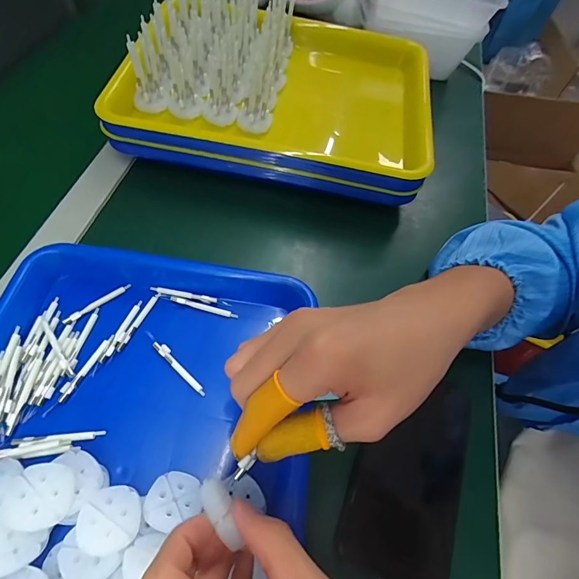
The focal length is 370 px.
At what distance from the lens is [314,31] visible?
0.44 m

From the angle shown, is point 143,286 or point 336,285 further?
point 336,285

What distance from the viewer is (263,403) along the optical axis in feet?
0.61

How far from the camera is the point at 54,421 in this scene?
0.813 feet

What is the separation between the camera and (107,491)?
0.708 feet

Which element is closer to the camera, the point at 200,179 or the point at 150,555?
the point at 150,555

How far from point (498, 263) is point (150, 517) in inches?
11.43

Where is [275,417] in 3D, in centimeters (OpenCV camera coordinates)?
(-0.8, 6.5, 18.3)

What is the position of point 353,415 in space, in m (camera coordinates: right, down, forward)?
(0.033, 0.066, 0.191)

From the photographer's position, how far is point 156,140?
13.71 inches

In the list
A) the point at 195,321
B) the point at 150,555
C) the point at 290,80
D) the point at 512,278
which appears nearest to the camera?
the point at 150,555

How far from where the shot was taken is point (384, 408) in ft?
0.62

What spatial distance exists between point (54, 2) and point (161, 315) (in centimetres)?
145.1

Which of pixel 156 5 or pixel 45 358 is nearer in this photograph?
pixel 45 358

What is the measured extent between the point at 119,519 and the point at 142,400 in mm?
80

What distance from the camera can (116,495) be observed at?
0.704 feet

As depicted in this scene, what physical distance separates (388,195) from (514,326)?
0.16m

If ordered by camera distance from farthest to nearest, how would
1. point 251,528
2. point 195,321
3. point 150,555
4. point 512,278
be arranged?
point 195,321 > point 512,278 > point 150,555 > point 251,528

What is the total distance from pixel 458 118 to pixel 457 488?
1.614 feet

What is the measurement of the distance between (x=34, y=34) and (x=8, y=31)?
0.09 metres

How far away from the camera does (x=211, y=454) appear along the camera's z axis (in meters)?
0.26

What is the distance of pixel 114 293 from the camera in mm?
306

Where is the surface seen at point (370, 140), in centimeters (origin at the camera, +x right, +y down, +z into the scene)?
(12.8, -23.8, 60.1)
